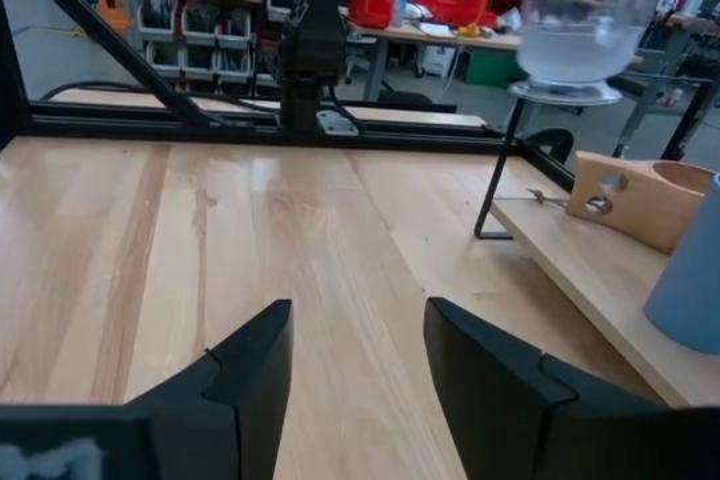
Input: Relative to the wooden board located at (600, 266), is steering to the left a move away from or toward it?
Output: away from
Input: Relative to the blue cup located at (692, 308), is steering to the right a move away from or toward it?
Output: toward
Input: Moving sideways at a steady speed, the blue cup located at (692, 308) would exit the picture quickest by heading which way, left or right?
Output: right
